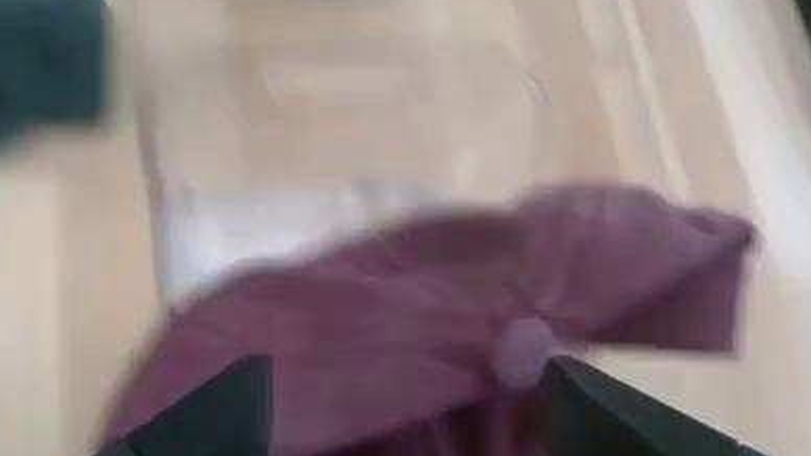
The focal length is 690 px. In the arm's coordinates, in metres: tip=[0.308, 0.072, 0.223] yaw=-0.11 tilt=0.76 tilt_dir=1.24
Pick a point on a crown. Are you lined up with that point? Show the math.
Crown: at (437, 325)
Going straight down, the gripper lands at: (343, 449)
Offset right in the picture ≈ 0.022 m
Offset up in the picture ≈ 0.030 m
Picture right, in the arm's axes = (cos(yaw), sin(yaw)) = (cos(-0.11), sin(-0.11)) = (0.994, -0.110)
Picture up, in the arm's axes = (-sin(yaw), cos(yaw)) = (0.110, 0.994)
Move = offset right · picture right + offset up · picture up = 0.022 · (0.994, -0.110) + 0.030 · (0.110, 0.994) = (0.025, 0.027) m
Goal = tip + move = (0.308, 0.072) + (0.025, 0.027) = (0.333, 0.099) m
Length of the move = √(0.025² + 0.027²) = 0.037 m
Lined up (within 0.02 m)? 0.037 ≥ 0.02, so no
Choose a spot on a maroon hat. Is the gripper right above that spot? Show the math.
Maroon hat: at (521, 350)
Going straight down, the gripper lands at: (343, 449)
Offset right in the picture ≈ 0.039 m
Offset up in the picture ≈ 0.021 m
Picture right, in the arm's axes = (cos(yaw), sin(yaw)) = (cos(-0.11), sin(-0.11)) = (0.994, -0.110)
Picture up, in the arm's axes = (-sin(yaw), cos(yaw)) = (0.110, 0.994)
Move = offset right · picture right + offset up · picture up = 0.039 · (0.994, -0.110) + 0.021 · (0.110, 0.994) = (0.041, 0.017) m
Goal = tip + move = (0.308, 0.072) + (0.041, 0.017) = (0.349, 0.089) m
Length of the move = √(0.041² + 0.017²) = 0.044 m
Lined up (within 0.02 m)? 0.044 ≥ 0.02, so no
